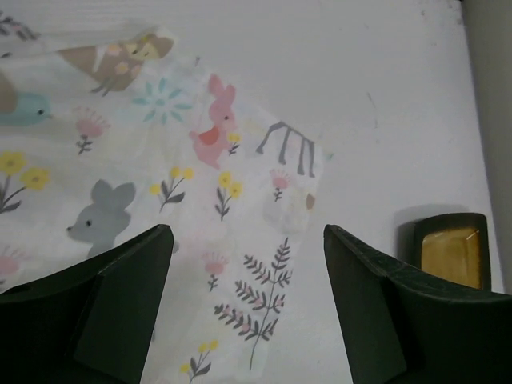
Right now, the placemat at (160, 161) is 11.5 cm from the gripper tips.
